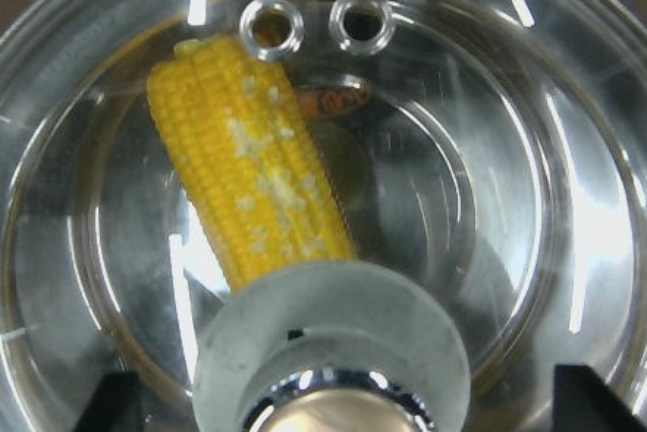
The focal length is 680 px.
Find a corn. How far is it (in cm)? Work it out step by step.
Location: (228, 121)
Edges: (183, 183), (307, 134)
Span in the image = sqrt((307 - 183)**2 + (183 - 134)**2) = 133 px
Real span ~ 4.8 cm
Distance = focal length * real span / span in the image = 680 * 4.8 / 133 = 24.5 cm
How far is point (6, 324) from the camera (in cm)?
22.1
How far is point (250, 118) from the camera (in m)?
0.23
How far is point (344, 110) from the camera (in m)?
0.29
